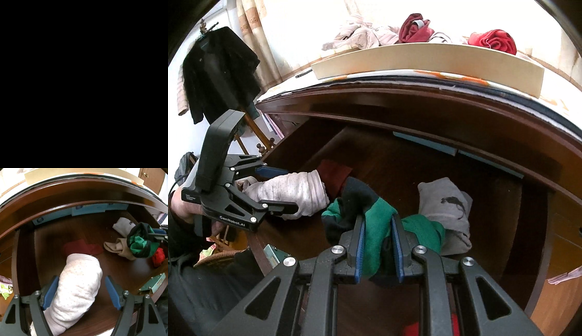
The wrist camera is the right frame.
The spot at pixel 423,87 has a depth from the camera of 4.1 inches.
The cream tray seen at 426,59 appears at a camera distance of 4.3 inches.
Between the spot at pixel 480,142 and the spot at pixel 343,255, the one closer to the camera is the spot at pixel 343,255.
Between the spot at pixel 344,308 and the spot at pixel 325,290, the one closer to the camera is the spot at pixel 325,290.
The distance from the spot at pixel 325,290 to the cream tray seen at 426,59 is 6.9 inches.
